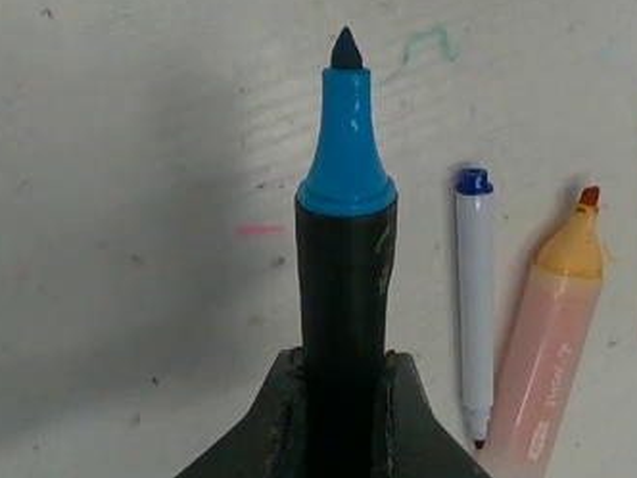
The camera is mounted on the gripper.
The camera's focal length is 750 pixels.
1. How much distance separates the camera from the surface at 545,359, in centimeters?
I'd estimate 21.0 cm.
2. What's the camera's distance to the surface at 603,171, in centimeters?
About 21.4 cm from the camera.
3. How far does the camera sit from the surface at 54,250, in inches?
Estimated at 6.5 in.
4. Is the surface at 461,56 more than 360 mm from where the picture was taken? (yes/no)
No.
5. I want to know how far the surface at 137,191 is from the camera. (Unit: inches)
6.6 in.
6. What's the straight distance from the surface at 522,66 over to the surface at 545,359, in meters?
Approximately 0.083 m.
